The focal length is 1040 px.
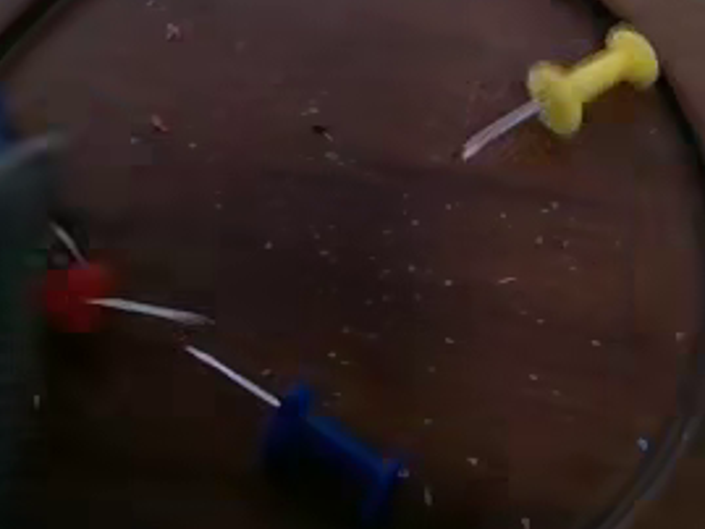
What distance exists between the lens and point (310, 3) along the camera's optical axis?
11.7cm

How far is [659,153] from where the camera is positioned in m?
0.108

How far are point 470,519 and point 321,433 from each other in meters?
0.015

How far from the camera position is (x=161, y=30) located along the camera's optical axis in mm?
115

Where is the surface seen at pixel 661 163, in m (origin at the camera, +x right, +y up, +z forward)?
(0.032, 0.011, 0.107)

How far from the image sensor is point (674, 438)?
9.6 centimetres

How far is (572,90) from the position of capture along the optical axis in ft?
0.351

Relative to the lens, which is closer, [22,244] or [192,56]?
[22,244]

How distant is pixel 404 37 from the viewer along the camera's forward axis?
11.5 centimetres

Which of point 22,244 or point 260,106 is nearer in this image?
point 22,244

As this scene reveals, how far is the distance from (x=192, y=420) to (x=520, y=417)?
0.099 ft

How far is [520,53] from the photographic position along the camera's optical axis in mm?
113

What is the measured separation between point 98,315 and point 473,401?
3.7 centimetres

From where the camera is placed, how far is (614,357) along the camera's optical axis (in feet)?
0.327

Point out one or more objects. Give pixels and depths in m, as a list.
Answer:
- yellow pushpin [590, 79]: 0.108 m
- red pushpin [79, 294]: 0.101 m

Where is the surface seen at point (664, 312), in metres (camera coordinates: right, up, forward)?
(0.029, -0.004, 0.101)

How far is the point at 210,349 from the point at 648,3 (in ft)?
0.202
